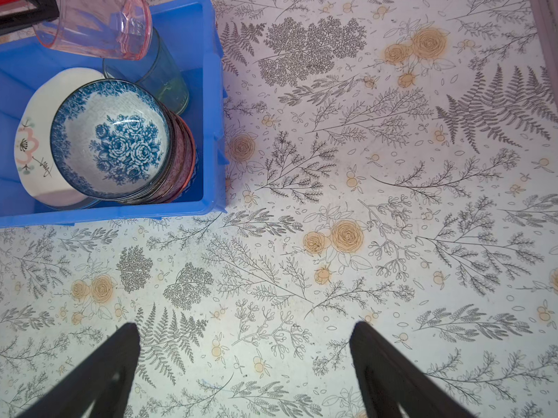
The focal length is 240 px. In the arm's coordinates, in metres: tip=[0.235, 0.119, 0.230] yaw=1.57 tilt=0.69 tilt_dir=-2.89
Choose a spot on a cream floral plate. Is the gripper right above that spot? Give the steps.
Cream floral plate: pixel (43, 182)
Where the gripper would land: (277, 279)
Gap right in the image ≈ -0.348 m
Gap up in the image ≈ 0.134 m
Image right, in the arm's axes = (cos(yaw), sin(yaw)) = (cos(1.57), sin(1.57)) = (0.001, 1.000)
Image up, in the arm's axes = (-sin(yaw), cos(yaw)) = (-1.000, 0.001)
Move = gap right × image right + gap up × image up = -0.348 × (0.001, 1.000) + 0.134 × (-1.000, 0.001) = (-0.134, -0.348) m
New position = tip + move = (0.235, 0.119) + (-0.134, -0.348) = (0.101, -0.229) m
Distance to move = √((-0.134)² + (-0.348)²) = 0.373 m
Lined up (within 0.02 m)? 0.373 ≥ 0.02, so no
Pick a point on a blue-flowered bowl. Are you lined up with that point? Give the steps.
Blue-flowered bowl: pixel (111, 129)
Where the gripper would land: (277, 279)
Gap right in the image ≈ -0.182 m
Gap up in the image ≈ 0.166 m
Image right, in the arm's axes = (cos(yaw), sin(yaw)) = (cos(1.57), sin(1.57)) = (0.001, 1.000)
Image up, in the arm's axes = (-sin(yaw), cos(yaw)) = (-1.000, 0.001)
Move = gap right × image right + gap up × image up = -0.182 × (0.001, 1.000) + 0.166 × (-1.000, 0.001) = (-0.166, -0.182) m
New position = tip + move = (0.235, 0.119) + (-0.166, -0.182) = (0.069, -0.063) m
Distance to move = √((-0.166)² + (-0.182)²) = 0.246 m
Lined up (within 0.02 m)? 0.246 ≥ 0.02, so no
